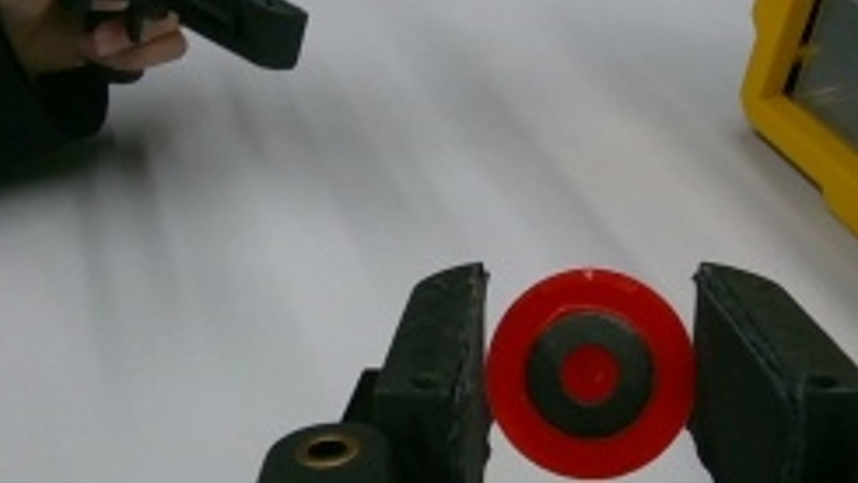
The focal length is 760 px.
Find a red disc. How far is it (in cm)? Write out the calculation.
Position in the image: (586, 288)
Edge pixels: (590, 271), (590, 477)
Size in pixels = 477 - 271 = 206 px
True size ≈ 2.5 cm
Distance from the camera = focal length * true size / size in pixels = 760 * 2.5 / 206 = 9.2 cm
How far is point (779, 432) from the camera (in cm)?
7.5
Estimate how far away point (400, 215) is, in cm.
34.2
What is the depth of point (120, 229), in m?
0.33
